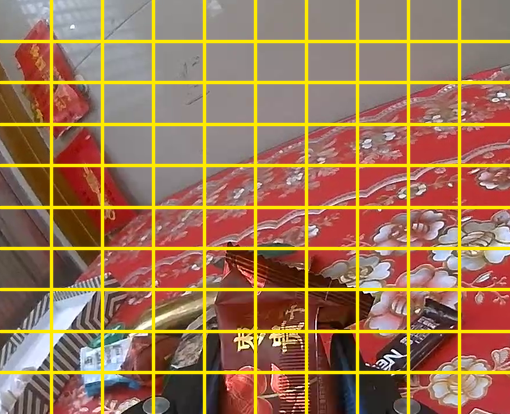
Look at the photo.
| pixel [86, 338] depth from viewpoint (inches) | 13.9 |
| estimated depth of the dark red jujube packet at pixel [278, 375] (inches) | 3.6 |
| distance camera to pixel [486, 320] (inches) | 5.9 |
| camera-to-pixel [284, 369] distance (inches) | 3.6 |
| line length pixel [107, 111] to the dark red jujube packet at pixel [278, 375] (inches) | 31.0 |
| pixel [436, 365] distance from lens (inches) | 5.7 |
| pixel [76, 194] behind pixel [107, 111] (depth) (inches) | 5.4 |
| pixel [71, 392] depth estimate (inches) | 11.5 |
